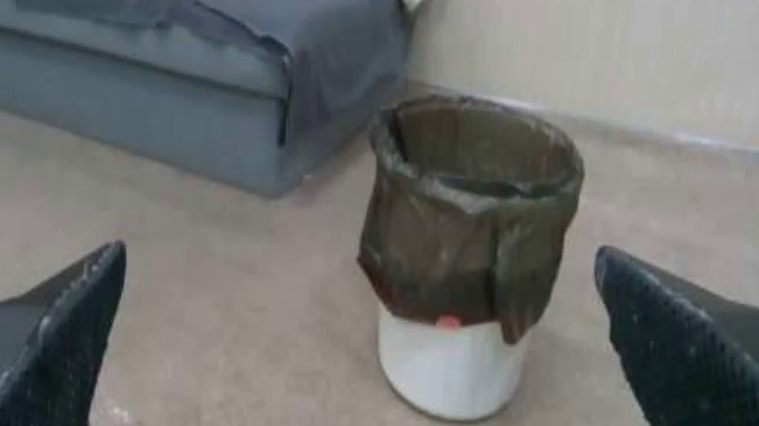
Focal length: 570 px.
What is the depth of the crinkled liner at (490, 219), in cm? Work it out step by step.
Actual size ≈ 21.2 cm
Edges: (373, 191), (563, 237)
Apparent size = √((563 − 373)² + (237 − 191)²) = 195 px
Distance = focal length × actual size / apparent size = 570 × 21.2 / 195 = 62.0 cm
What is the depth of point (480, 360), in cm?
68.3
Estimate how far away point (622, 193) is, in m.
1.21
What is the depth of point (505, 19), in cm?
152.2
